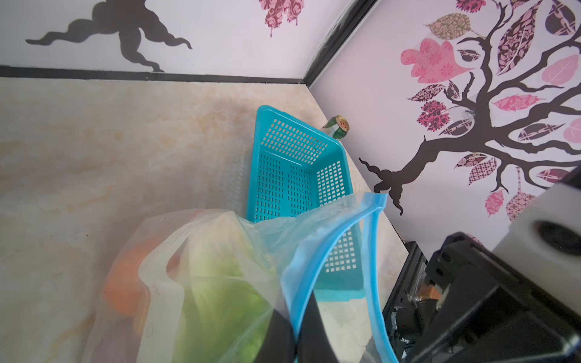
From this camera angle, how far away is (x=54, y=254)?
0.254 meters

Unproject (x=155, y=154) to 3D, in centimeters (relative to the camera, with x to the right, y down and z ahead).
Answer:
(-25.5, -3.1, 37.3)

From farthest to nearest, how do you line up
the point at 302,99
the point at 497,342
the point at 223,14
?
the point at 302,99, the point at 223,14, the point at 497,342

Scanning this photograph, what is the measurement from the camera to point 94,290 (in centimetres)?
26.0

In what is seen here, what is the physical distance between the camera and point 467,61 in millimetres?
538

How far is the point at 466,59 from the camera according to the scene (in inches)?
21.23

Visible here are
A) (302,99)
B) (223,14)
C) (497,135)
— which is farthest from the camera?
(302,99)

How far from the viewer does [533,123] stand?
0.490m

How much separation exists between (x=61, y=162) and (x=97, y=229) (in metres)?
0.109

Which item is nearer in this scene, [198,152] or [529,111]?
[198,152]

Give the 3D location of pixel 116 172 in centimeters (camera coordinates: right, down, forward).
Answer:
(-28.8, 0.0, 32.7)

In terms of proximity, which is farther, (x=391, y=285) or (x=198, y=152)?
(x=391, y=285)

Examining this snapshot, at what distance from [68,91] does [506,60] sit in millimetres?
918

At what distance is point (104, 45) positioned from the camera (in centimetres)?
37.8

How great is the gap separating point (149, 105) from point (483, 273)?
1.759 ft

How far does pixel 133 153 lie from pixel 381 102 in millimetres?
707

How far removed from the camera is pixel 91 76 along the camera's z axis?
37.6 centimetres

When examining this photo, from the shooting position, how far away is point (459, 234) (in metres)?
0.175

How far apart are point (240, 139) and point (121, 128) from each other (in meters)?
0.224

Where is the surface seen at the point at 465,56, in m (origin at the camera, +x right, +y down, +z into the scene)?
(0.457, -0.290, 0.539)

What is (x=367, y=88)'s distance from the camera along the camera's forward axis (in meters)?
0.721

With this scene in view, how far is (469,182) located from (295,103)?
58.1cm

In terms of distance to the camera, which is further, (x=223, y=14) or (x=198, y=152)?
(x=223, y=14)
